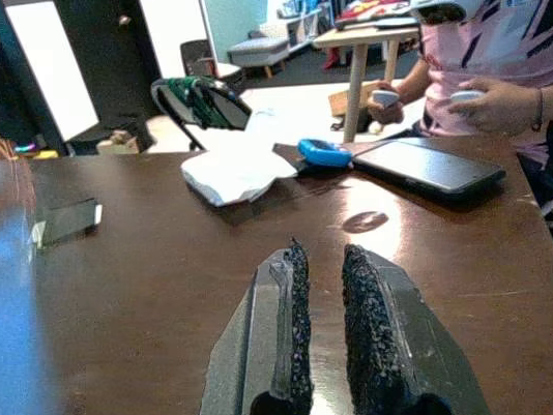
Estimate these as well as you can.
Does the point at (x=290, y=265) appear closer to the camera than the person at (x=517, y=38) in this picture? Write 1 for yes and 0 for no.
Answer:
1
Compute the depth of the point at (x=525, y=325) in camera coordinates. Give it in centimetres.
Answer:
25.2 cm
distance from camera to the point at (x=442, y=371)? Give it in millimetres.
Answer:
68 mm
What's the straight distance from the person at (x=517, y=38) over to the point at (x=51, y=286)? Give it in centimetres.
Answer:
84.4 cm
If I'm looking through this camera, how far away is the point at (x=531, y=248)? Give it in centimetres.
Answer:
31.3 cm
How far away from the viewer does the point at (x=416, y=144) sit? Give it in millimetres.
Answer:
540 mm
